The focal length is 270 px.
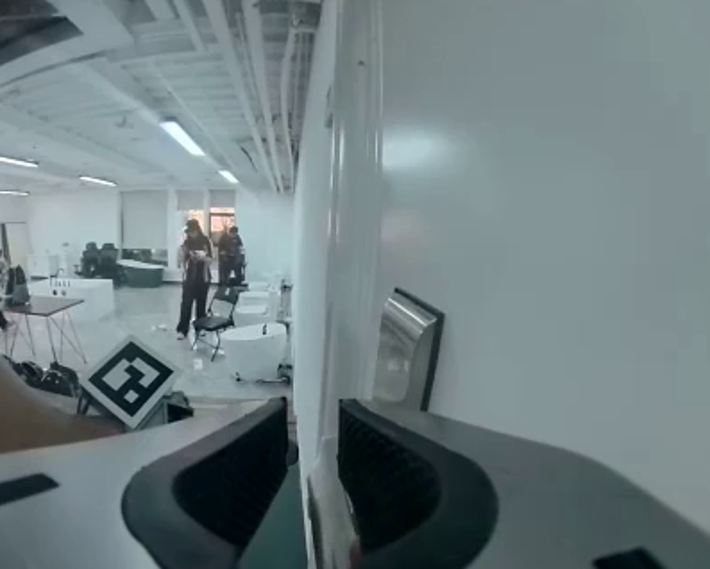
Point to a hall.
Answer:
(161, 272)

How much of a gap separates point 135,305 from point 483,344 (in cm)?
527.7

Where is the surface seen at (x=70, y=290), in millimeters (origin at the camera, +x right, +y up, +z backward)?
(-4175, -154, -2704)

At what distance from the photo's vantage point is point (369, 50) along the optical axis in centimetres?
25.0

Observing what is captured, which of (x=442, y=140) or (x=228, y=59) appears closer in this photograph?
(x=442, y=140)

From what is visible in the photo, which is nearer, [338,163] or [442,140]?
[442,140]

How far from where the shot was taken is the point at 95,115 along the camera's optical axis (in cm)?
170.5

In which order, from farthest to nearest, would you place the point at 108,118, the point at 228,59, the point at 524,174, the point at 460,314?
the point at 108,118 > the point at 228,59 > the point at 460,314 > the point at 524,174

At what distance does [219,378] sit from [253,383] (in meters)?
0.37

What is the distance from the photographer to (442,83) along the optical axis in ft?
0.47

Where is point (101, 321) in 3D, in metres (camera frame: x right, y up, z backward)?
(-3.747, -0.610, -2.970)

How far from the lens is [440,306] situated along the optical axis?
160mm

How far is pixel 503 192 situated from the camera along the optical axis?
0.11 meters

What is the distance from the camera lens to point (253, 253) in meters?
4.01

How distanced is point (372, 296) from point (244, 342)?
2.50m

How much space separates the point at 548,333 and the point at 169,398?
248 mm

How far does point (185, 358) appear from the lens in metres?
2.67

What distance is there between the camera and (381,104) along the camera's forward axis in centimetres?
24.5
